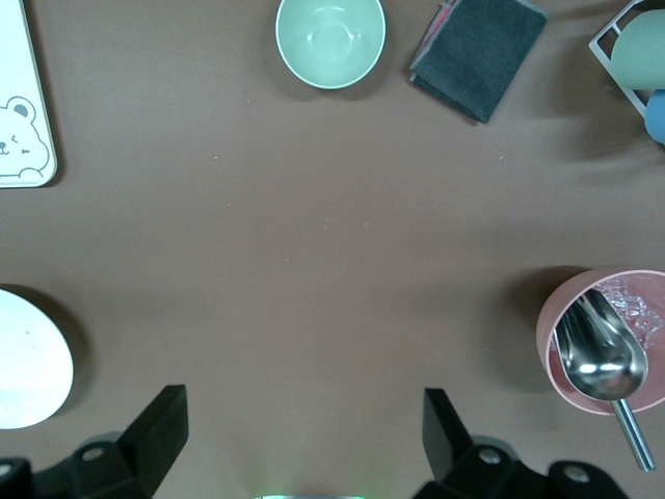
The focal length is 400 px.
Question: Tell me the sideways distance I'd have to cover to line up with the green bowl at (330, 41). (in cm)
Answer: 0.9 to the right

Question: Measure how far the green bowl sits above or below the gripper's centerline in the wrist view. (in cm)
Answer: 26.8 up

Question: how far till the fingertips are even with the green bowl
(in cm) Just the number.
Answer: 33.6

